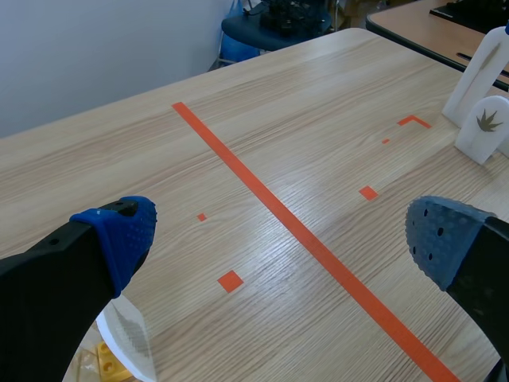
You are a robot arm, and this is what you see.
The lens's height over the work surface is 0.31m.
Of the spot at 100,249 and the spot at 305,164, the spot at 305,164 is lower.
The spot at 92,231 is 0.23m above the work surface.
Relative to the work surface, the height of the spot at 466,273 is 0.23m.
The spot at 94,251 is 0.23m above the work surface.
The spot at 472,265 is 0.23m above the work surface.
